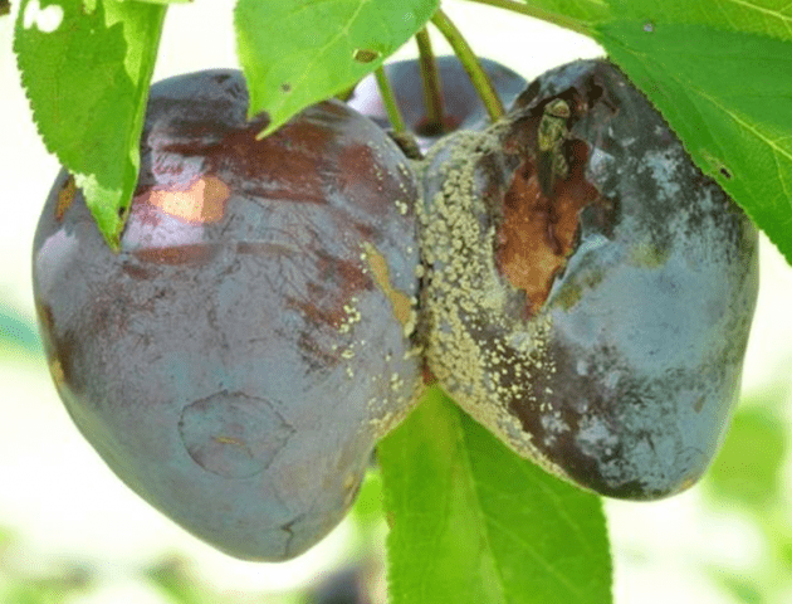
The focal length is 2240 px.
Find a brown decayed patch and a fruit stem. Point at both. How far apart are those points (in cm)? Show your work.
Brown decayed patch: at (541, 227), depth ≈ 22.9 cm
Fruit stem: at (469, 64), depth ≈ 24.6 cm
Difference in the image plane ≈ 2.0 cm
Depth difference = 24.6 − 22.9 = 1.7 cm
Distance = √(difference in the image plane² + depth difference²) = √(2.0² + 1.7²) = 2.6 cm
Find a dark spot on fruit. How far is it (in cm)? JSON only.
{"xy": [233, 433], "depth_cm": 21.9}
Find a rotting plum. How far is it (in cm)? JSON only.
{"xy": [240, 316], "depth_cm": 21.7}
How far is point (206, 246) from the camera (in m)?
0.218
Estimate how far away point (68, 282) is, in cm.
22.2
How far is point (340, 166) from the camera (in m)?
0.225
